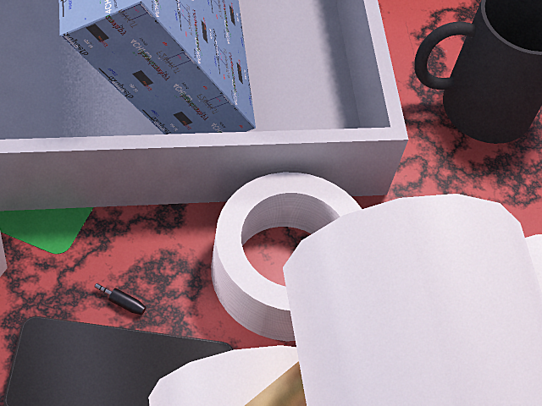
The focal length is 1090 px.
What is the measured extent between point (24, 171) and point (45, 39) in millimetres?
166

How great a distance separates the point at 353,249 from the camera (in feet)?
1.375

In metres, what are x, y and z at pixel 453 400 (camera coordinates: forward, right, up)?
(0.380, 0.064, -0.069)

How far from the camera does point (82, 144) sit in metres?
0.743

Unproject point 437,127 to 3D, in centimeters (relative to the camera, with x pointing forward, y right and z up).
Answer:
(88.1, 13.4, 6.1)

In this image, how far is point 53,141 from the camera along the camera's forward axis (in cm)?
74.2

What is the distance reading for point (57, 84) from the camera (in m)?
0.856

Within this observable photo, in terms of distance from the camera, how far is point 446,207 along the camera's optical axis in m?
0.422

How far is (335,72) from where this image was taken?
0.894m

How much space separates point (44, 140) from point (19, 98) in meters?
0.118

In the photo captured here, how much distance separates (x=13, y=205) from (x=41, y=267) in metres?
0.052

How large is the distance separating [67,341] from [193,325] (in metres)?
0.088

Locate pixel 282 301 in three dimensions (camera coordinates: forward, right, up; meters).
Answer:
(0.729, 0.008, -0.066)

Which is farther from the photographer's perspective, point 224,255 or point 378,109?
point 378,109

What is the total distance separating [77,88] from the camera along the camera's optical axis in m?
0.856

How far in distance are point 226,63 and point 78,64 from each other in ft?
0.455

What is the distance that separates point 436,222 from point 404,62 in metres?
0.513

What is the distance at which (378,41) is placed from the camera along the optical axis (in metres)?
0.822

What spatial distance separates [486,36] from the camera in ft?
2.619
